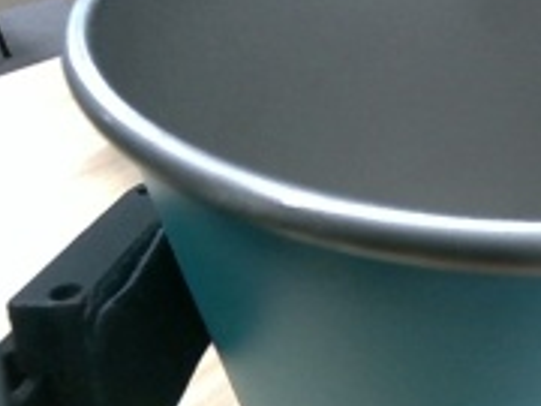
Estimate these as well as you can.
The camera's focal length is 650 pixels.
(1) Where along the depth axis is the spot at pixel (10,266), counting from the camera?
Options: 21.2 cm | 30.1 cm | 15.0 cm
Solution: 30.1 cm
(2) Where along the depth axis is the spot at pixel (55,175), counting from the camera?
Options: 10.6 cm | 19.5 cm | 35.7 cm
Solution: 35.7 cm
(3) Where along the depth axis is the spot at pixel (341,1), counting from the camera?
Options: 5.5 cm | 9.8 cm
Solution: 9.8 cm
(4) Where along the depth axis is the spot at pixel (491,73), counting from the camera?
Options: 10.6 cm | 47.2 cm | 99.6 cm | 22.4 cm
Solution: 10.6 cm
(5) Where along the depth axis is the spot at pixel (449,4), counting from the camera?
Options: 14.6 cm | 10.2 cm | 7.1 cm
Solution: 10.2 cm
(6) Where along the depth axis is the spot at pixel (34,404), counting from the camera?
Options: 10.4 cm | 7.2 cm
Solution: 7.2 cm
